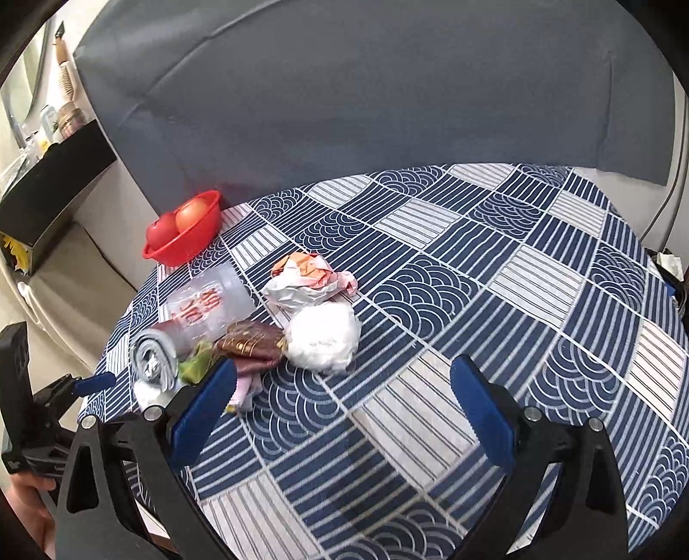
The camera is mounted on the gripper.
<question>Quick one: depth of pixel x=523, y=147?</question>
<answer>12.5 inches</answer>
<question>what is distance of pixel x=519, y=163 to the camera</question>
<answer>13.3 inches</answer>
<question>Tell me how far into the scene the white wad at x=323, y=336 sits, measured from the camera.</question>
<answer>7.8 inches</answer>
<question>Which is at less depth: the roll at x=155, y=358 or pixel x=285, y=110?</question>
<answer>The roll at x=155, y=358</answer>
<question>Pixel x=222, y=83 or pixel x=329, y=274, which one's closer?</question>
<answer>Pixel x=329, y=274</answer>
